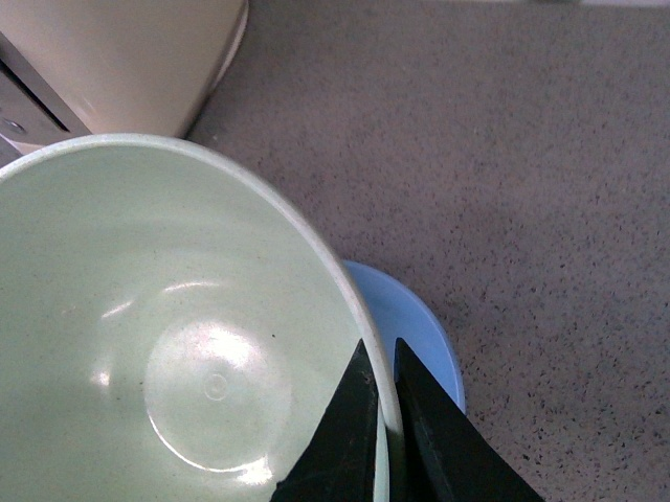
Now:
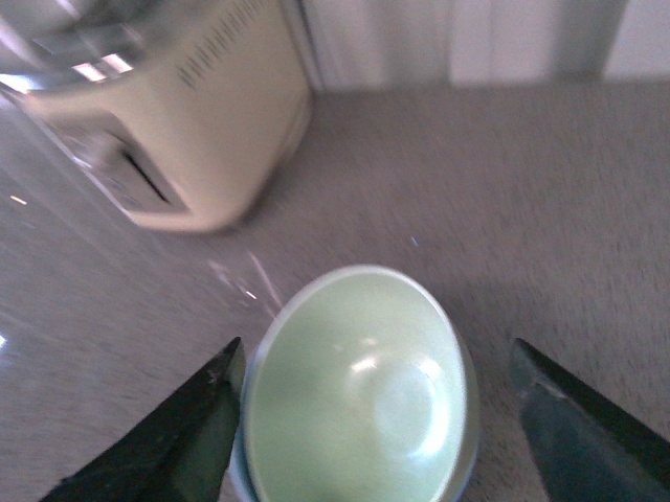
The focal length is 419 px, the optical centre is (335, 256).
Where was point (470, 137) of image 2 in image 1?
[438, 64]
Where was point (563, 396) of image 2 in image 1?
on the gripper
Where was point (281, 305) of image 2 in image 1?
hidden
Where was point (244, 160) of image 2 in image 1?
[168, 79]
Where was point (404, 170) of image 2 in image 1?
[364, 101]
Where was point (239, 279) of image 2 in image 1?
hidden
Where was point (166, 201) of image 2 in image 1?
[65, 128]
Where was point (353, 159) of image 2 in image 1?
[303, 84]
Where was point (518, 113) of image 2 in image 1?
[491, 38]
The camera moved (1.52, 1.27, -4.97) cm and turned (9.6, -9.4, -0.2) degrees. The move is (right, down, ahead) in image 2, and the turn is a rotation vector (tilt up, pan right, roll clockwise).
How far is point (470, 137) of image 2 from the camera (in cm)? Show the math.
In image 1: (438, 64)
Lens distortion: small
Corrected for the turn = (438, 64) rotated by (-9.6, 9.4, 0.2) degrees = (506, 136)
Parallax in x = 506 - 470 = 36 px
Pixels from centre = 506 - 335 = 171 px
Depth = (focal length × move right - pixels from centre × move ahead) / parallax = (419 × 1.52 - 171 × (-4.97)) / 36 = (636.88 - (-849.87)) / 36 = 1486.75 / 36 = 41.3 cm
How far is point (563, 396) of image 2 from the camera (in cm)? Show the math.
In image 1: it moves with the camera, so can't triangulate
Estimated depth ≈ 8.2 cm
